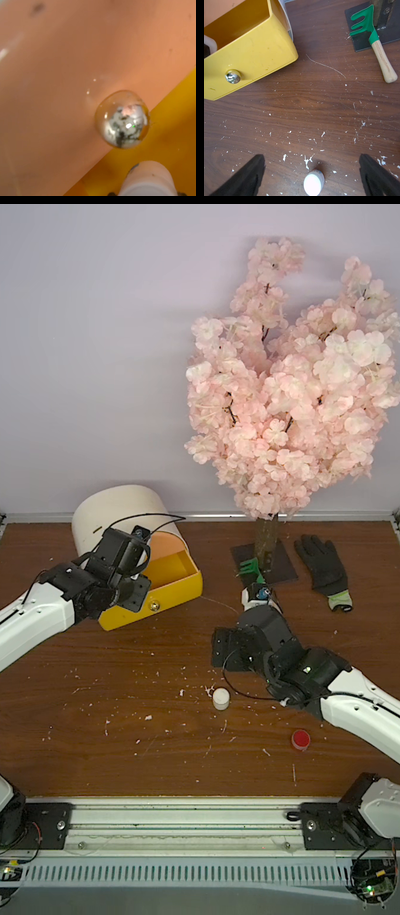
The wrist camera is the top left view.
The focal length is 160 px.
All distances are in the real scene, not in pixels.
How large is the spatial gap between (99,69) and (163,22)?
0.028m

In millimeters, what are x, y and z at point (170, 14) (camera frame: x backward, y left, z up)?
(-54, -26, 28)

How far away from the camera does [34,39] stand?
0.156ft

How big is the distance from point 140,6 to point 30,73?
1.43 inches

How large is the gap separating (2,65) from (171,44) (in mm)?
57

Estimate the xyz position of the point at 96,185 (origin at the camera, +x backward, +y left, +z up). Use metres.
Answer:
(-0.176, 0.000, -0.088)

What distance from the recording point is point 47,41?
0.048 metres

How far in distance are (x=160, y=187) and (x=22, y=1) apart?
77 millimetres

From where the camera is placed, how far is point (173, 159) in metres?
0.147

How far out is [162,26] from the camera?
0.056 metres

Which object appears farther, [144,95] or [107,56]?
[144,95]

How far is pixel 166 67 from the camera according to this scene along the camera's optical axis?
0.231 feet

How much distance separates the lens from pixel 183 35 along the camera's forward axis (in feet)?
0.206

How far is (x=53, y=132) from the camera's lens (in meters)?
0.068

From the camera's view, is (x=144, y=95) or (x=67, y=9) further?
(x=144, y=95)

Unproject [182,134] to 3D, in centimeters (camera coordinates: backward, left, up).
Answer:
(-14.8, -8.6, -3.5)

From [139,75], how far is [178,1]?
0.096 ft

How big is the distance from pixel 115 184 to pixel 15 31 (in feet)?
0.531

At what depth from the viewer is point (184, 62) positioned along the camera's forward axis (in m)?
0.074

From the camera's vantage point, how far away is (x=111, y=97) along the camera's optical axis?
63 mm

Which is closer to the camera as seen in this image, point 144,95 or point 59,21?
point 59,21
